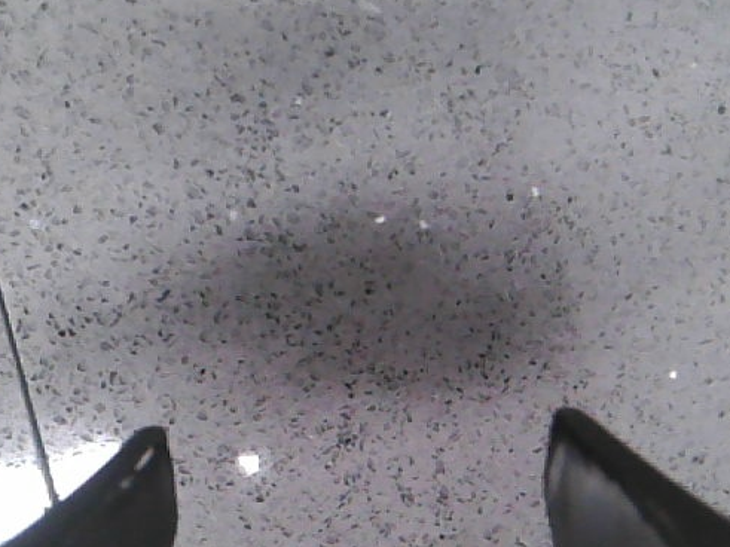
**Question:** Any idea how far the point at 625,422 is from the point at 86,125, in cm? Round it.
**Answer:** roughly 19 cm

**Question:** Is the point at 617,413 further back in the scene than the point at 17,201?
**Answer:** yes

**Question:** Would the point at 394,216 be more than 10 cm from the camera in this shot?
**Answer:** yes

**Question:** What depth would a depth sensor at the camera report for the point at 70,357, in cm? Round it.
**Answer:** roughly 21 cm

